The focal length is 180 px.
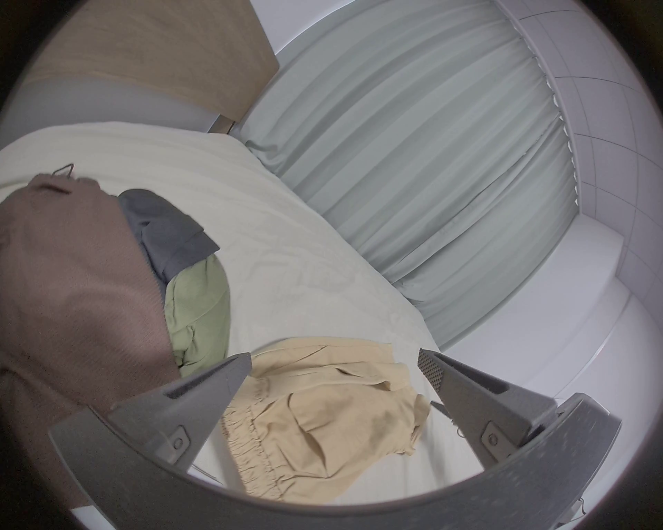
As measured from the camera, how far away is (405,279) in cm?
136.8

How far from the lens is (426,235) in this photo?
1181 millimetres

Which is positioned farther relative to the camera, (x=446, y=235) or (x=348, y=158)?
(x=446, y=235)

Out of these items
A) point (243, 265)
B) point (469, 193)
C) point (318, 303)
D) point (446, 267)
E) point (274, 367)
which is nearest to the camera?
point (274, 367)

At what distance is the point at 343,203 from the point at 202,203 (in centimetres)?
88.3

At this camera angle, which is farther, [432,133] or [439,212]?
[439,212]

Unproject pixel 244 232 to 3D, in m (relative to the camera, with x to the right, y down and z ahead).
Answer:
(-0.182, -0.071, 0.354)

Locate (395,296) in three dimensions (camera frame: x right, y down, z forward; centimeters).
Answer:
(42.3, 20.3, 113.0)

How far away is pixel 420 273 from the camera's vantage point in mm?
1331

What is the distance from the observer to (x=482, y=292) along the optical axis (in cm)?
142.4

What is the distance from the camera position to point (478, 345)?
1521 mm

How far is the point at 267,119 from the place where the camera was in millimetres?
743

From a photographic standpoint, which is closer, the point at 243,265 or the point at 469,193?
the point at 243,265

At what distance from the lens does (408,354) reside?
599 millimetres

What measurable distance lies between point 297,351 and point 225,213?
0.312m

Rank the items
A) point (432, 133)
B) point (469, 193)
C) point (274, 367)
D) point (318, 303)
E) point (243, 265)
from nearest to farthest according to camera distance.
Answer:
point (274, 367), point (243, 265), point (318, 303), point (432, 133), point (469, 193)

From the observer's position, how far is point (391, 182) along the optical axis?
38.82 inches

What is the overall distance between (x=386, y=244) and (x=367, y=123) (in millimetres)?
783

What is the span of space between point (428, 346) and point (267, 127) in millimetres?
1514

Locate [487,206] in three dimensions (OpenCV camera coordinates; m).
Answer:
(1.130, -0.423, 1.000)

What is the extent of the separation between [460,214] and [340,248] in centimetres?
91.9

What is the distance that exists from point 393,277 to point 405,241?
0.955ft

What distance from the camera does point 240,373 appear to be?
0.082 meters
